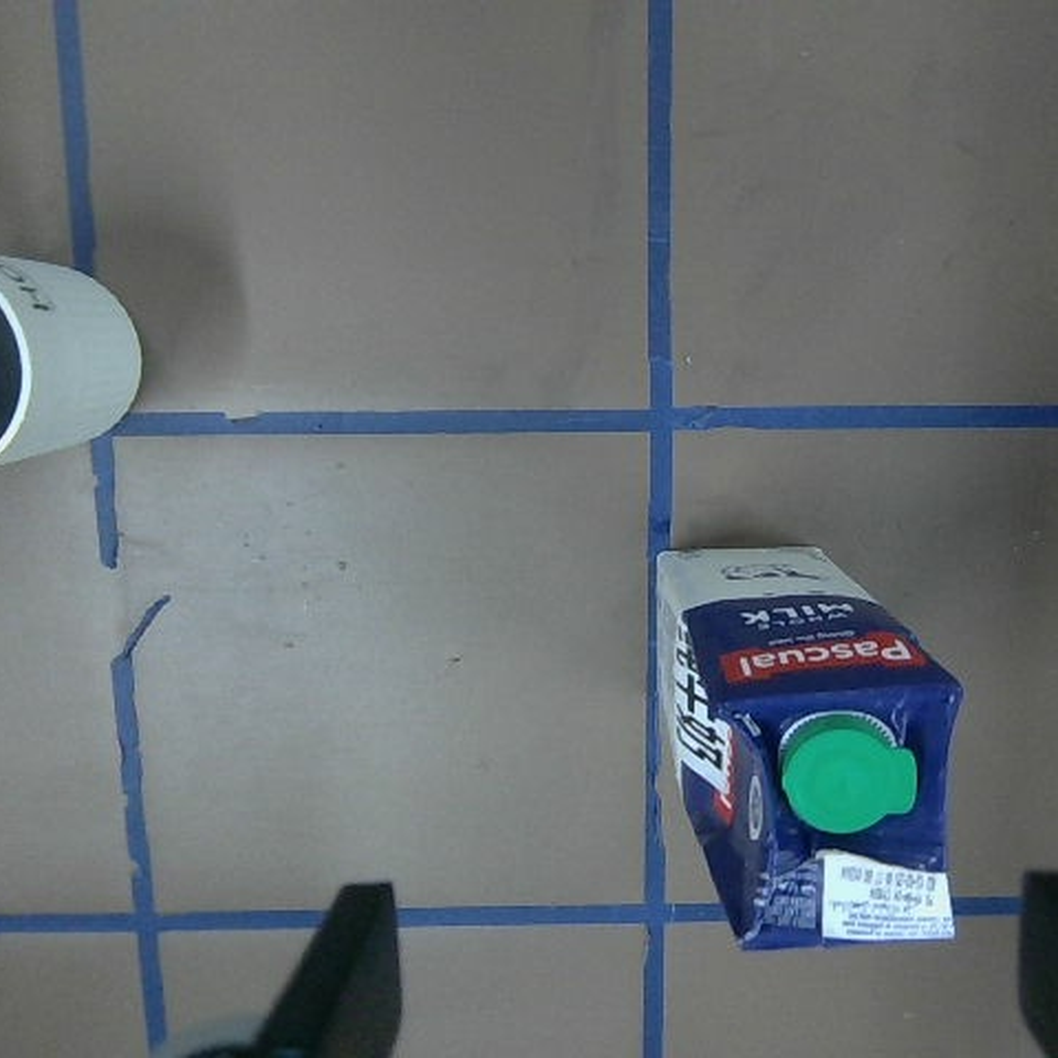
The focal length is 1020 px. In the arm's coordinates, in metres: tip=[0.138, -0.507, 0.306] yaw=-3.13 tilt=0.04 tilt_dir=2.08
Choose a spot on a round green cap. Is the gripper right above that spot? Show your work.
Round green cap: at (849, 776)
Where the gripper would land: (642, 571)
Gap right in the picture ≈ 0.050 m
Gap up in the picture ≈ -0.025 m
Picture right, in the arm's axes = (cos(yaw), sin(yaw)) = (cos(-3.13), sin(-3.13)) = (-1.000, -0.012)
Picture up, in the arm's axes = (-sin(yaw), cos(yaw)) = (0.012, -1.000)
Move = gap right × picture right + gap up × picture up = 0.050 × (-1.000, -0.012) + (-0.025) × (0.012, -1.000) = (-0.050, 0.024) m
New position = tip + move = (0.138, -0.507) + (-0.050, 0.024) = (0.088, -0.483) m
Length of the move = √((-0.050)² + 0.024²) = 0.055 m
Lined up (within 0.02 m)? 0.055 ≥ 0.02, so no
